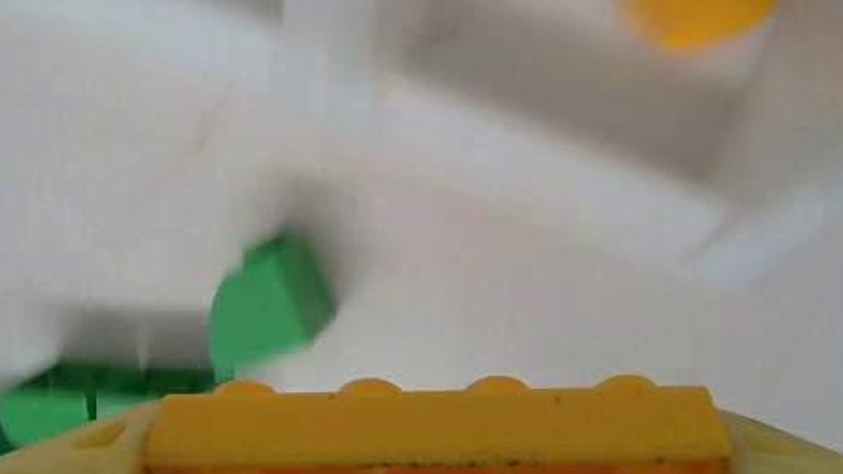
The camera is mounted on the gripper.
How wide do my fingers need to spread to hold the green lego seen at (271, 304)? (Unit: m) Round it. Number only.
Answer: 0.04
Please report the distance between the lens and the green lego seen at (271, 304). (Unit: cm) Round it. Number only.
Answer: 21
